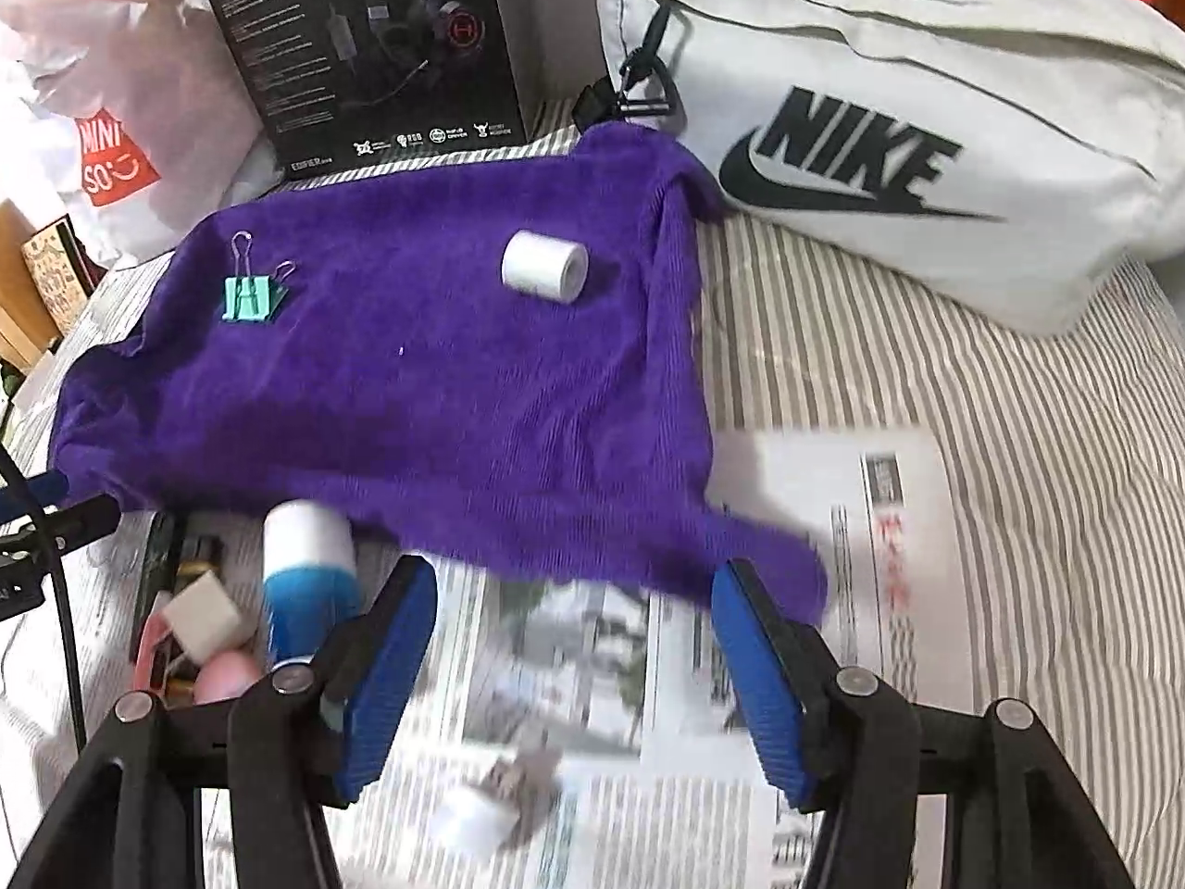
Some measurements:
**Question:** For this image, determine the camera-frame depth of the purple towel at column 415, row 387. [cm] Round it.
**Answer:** 25

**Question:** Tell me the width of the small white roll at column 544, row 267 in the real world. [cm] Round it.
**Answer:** 3

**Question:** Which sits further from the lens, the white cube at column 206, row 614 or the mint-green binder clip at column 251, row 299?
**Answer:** mint-green binder clip

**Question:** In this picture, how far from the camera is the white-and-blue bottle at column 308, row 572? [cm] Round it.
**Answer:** 18

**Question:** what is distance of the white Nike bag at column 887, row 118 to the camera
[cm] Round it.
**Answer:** 19

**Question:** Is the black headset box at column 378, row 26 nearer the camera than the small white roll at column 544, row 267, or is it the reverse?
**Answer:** small white roll

